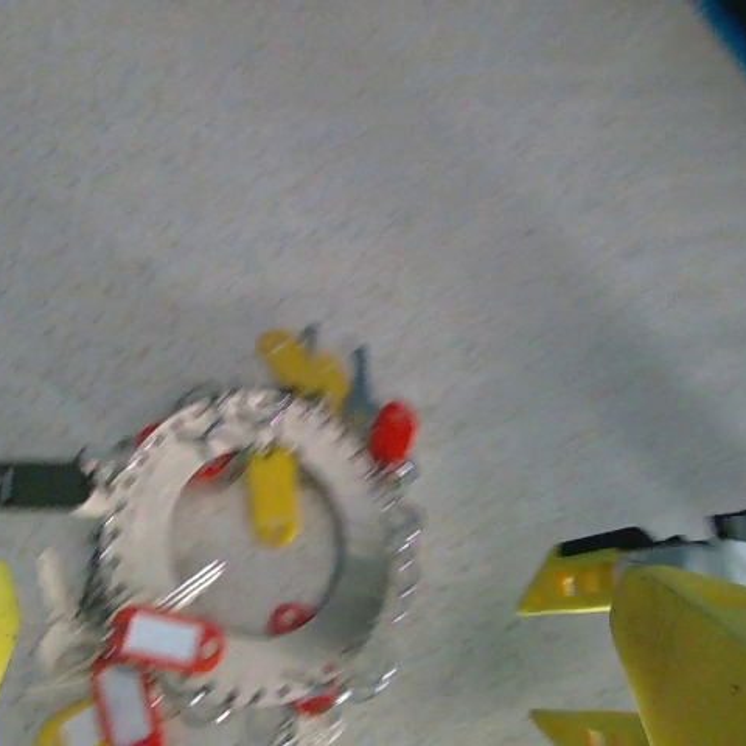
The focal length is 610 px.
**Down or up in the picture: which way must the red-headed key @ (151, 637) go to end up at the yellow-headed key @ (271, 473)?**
up

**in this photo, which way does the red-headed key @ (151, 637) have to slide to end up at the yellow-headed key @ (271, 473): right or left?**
right

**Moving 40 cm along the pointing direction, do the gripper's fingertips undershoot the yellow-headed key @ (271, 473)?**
no

